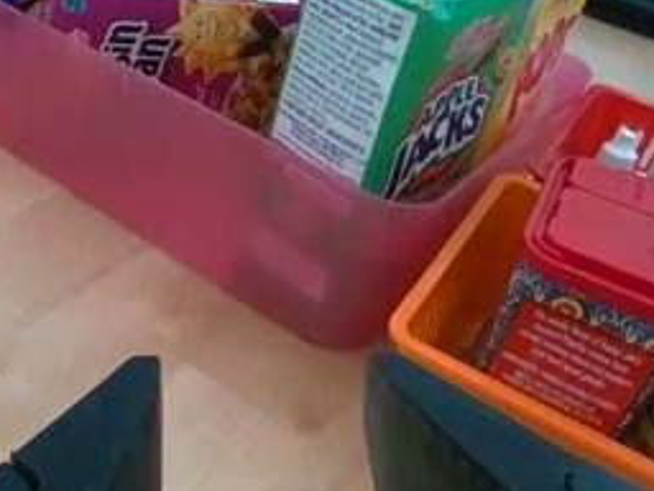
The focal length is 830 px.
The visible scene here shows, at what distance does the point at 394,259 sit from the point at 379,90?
5.5 cm

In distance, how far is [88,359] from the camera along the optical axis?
0.831 feet

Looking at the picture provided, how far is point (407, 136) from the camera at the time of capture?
249mm

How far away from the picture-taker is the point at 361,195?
24.5cm

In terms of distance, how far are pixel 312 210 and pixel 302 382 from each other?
0.186ft

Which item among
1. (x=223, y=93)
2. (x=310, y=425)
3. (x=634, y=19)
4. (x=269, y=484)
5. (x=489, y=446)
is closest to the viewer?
(x=489, y=446)

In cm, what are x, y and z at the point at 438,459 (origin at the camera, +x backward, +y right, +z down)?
(-8.5, 1.1, 2.1)

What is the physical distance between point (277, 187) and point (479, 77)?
0.236 feet

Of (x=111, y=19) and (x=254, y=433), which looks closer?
(x=254, y=433)

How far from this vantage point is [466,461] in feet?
0.261

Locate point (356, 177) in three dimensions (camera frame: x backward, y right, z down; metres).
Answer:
(-0.249, 0.008, -0.020)

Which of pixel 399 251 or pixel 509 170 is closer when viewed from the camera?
pixel 399 251

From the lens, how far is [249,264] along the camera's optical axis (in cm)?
28.2

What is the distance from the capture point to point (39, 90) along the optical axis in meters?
0.298

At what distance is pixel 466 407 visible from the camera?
0.299ft

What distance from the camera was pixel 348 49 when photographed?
0.237 m

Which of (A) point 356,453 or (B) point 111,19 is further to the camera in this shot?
(B) point 111,19

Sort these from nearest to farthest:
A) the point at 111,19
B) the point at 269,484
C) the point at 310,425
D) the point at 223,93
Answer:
the point at 269,484 → the point at 310,425 → the point at 111,19 → the point at 223,93

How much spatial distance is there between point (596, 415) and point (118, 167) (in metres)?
0.175

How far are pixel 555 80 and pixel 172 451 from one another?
0.229 metres

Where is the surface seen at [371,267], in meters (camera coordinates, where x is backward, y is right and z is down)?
(-0.260, 0.013, 0.007)

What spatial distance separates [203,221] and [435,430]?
20.9cm

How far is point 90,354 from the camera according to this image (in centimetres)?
25.5
